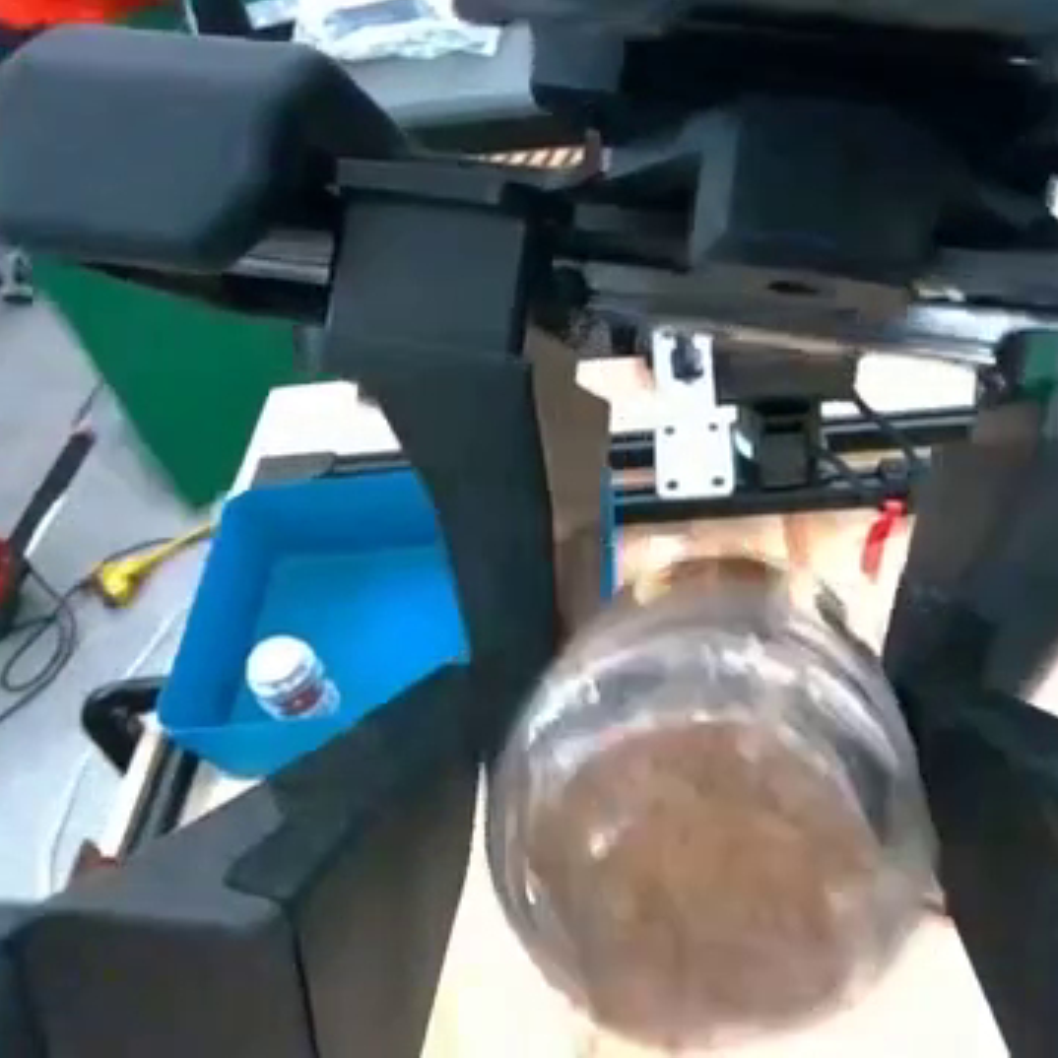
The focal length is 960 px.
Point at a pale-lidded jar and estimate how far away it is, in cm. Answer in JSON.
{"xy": [285, 681], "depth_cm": 53.3}
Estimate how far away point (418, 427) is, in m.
0.112
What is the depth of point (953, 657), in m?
0.112
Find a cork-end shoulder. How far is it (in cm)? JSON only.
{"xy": [539, 837], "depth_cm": 8.6}
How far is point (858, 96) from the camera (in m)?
0.094
